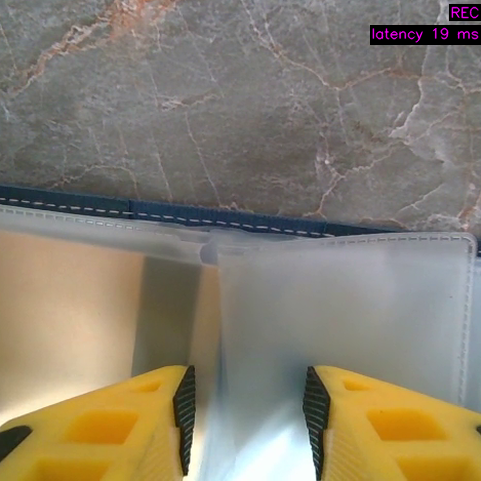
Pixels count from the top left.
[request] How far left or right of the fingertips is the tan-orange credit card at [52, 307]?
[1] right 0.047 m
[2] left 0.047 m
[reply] [2]
